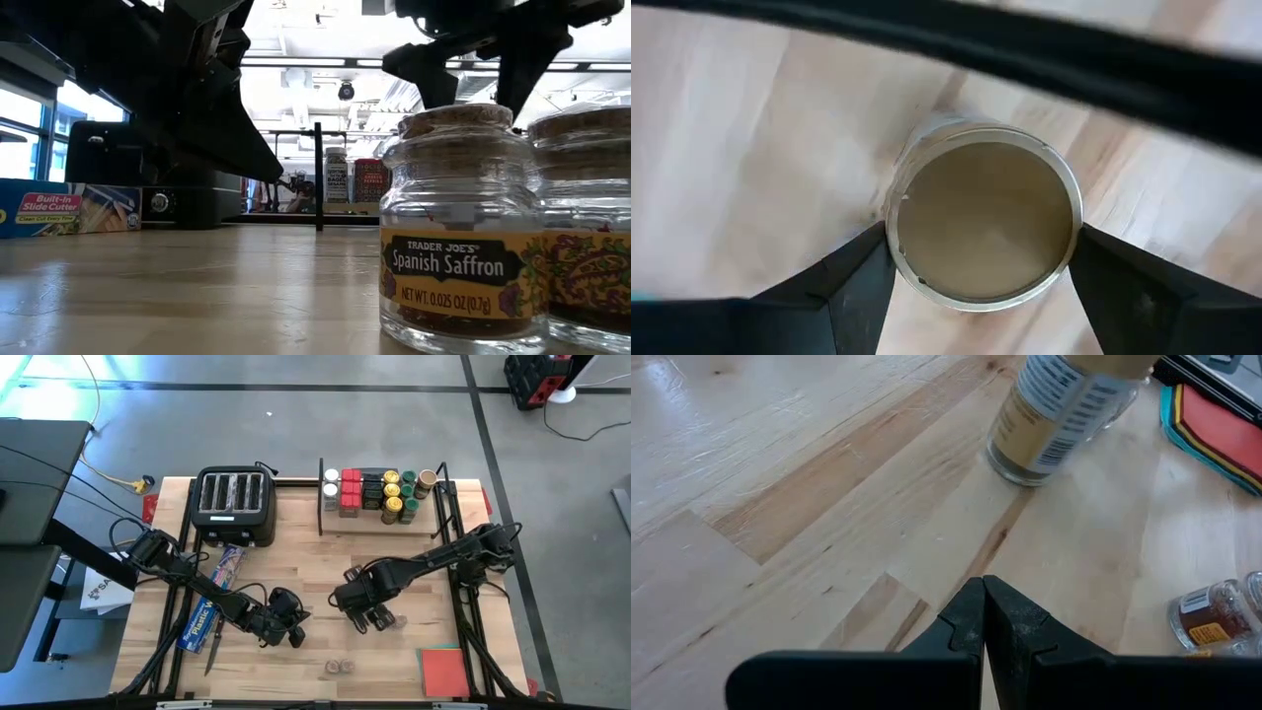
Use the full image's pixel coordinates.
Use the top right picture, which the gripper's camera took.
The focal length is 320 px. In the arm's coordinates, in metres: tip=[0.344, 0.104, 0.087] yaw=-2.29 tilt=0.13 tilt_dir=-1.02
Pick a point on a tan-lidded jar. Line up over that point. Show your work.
Tan-lidded jar: at (983, 224)
Going straight down, the gripper lands at: (982, 234)
Gap right in the image ~ -0.002 m
Gap up in the image ~ 0.008 m
Image right, in the arm's axes = (cos(yaw), sin(yaw)) = (cos(-2.29), sin(-2.29)) = (-0.659, -0.752)
Image up, in the arm's axes = (-sin(yaw), cos(yaw)) = (0.752, -0.659)
Move = gap right * image right + gap up * image up = -0.002 * (-0.659, -0.752) + 0.008 * (0.752, -0.659) = (0.007, -0.004) m
Target = tip + move = (0.344, 0.104) + (0.007, -0.004) = (0.351, 0.100) m
Distance to move = sqrt(0.007**2 + (-0.004)**2) = 0.008 m
Lined up before moving (within 0.02 m)? 0.008 < 0.02, so yes
